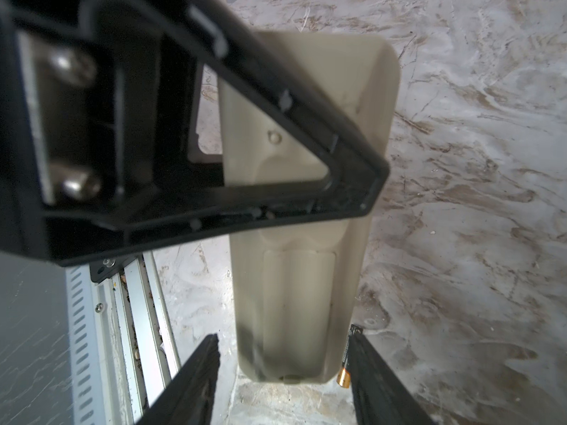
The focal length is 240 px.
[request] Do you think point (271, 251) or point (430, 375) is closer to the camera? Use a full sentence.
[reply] Of point (271, 251) and point (430, 375), the camera is closer to point (271, 251).
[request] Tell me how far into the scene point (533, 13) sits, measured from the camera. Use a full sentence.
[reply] From where the picture was taken, point (533, 13) is about 25.8 centimeters away.
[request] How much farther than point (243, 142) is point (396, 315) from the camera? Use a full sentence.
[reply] The depth gap between point (243, 142) and the farther point (396, 315) is 13.6 centimeters.
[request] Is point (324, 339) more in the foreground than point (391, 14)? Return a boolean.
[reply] true
